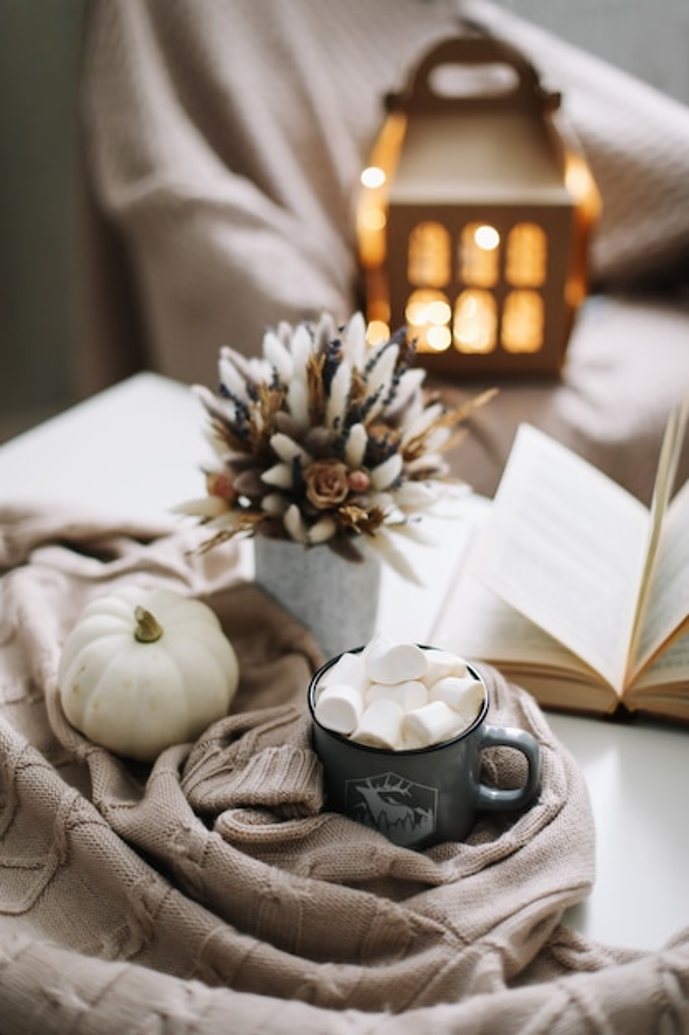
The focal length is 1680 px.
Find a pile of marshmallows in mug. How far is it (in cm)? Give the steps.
Location: (399, 695)
Endpoints: (316, 696), (484, 695)
Apparent size = √((484 - 316)² + (696 - 695)²) = 168 px
Actual size ≈ 8.1 cm
Distance from the camera = focal length · actual size / apparent size = 1680 · 8.1 / 168 = 81.0 cm
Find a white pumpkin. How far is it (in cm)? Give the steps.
Location: (146, 672)
Endpoints: (60, 696), (232, 647)
Apparent size = √((232 - 60)² + (696 - 647)²) = 179 px
Actual size ≈ 9.4 cm
Distance from the camera = focal length · actual size / apparent size = 1680 · 9.4 / 179 = 88.2 cm
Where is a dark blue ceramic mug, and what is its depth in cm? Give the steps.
Location: (420, 779)
Endpoints: (324, 774), (539, 784)
Apparent size = √((539 - 324)² + (784 - 774)²) = 215 px
Actual size ≈ 10.3 cm
Distance from the camera = focal length · actual size / apparent size = 1680 · 10.3 / 215 = 80.5 cm
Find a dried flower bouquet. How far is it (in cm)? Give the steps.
Location: (326, 442)
Endpoints: (177, 508), (488, 395)
Apparent size = √((488 - 177)² + (508 - 395)²) = 331 px
Actual size ≈ 17.8 cm
Distance from the camera = focal length · actual size / apparent size = 1680 · 17.8 / 331 = 90.3 cm
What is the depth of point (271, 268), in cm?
148.0
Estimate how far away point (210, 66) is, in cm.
163.6
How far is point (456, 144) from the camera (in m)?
1.403
